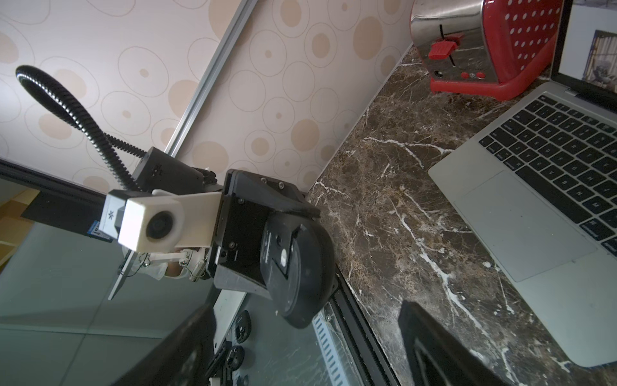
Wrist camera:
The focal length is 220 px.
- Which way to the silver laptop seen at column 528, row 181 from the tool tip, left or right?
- right
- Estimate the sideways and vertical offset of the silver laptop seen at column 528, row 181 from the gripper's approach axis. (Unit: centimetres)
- 31.7 centimetres right, 3.9 centimetres down
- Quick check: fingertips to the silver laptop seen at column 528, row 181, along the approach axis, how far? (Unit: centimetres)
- about 22.5 centimetres
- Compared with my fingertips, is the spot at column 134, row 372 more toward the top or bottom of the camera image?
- bottom
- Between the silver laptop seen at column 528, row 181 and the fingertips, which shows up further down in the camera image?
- the fingertips
